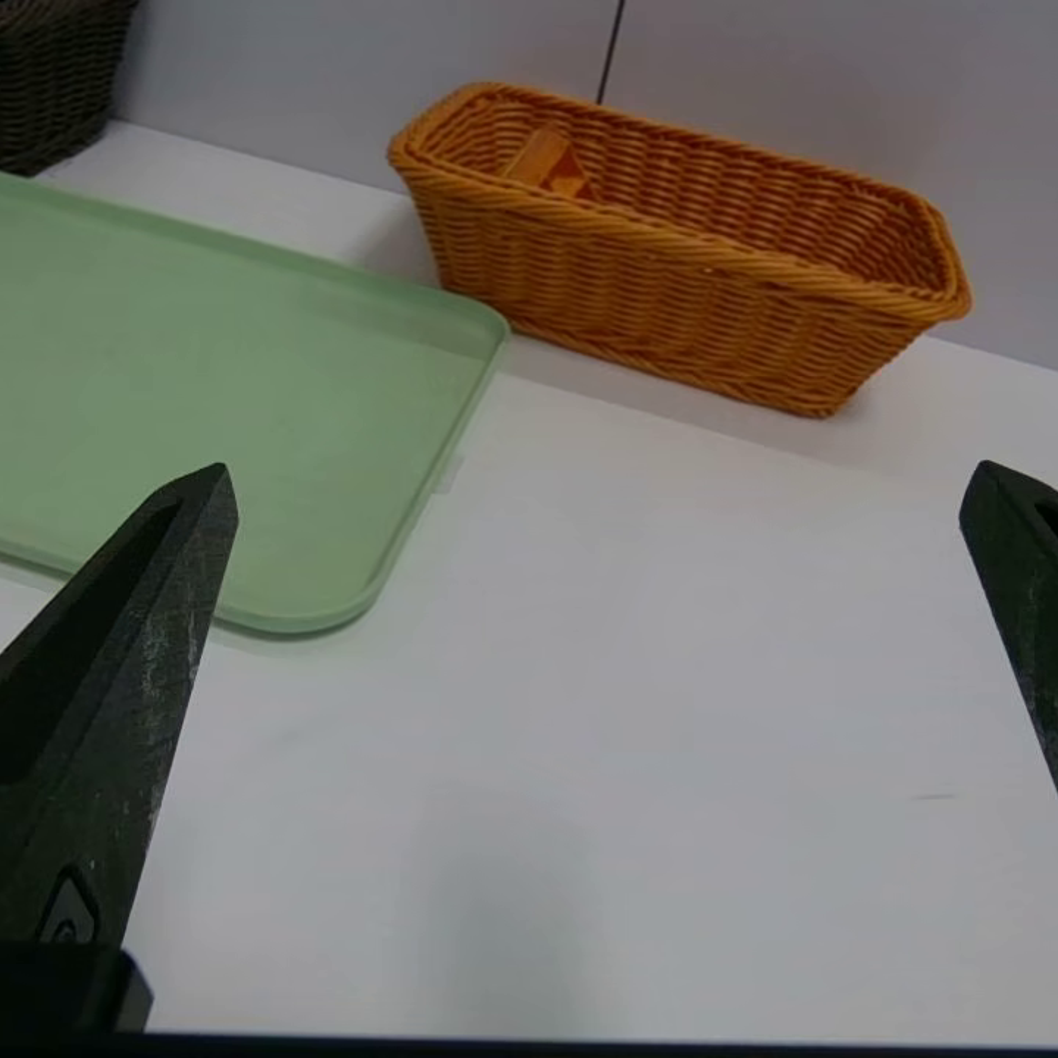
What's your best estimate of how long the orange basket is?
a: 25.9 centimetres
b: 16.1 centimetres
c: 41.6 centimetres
a: 25.9 centimetres
